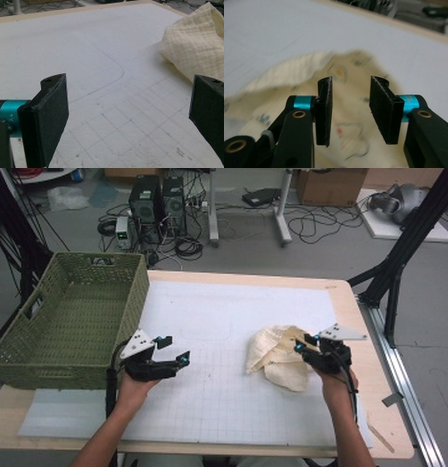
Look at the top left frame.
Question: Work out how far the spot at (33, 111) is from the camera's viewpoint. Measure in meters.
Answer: 0.066

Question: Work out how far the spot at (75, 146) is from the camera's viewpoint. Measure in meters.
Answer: 0.175

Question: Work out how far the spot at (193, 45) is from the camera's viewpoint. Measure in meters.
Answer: 0.273

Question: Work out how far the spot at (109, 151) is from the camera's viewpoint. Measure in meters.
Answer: 0.176

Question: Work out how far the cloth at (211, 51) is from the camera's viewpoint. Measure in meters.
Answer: 0.262

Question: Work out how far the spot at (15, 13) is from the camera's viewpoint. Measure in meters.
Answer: 1.741

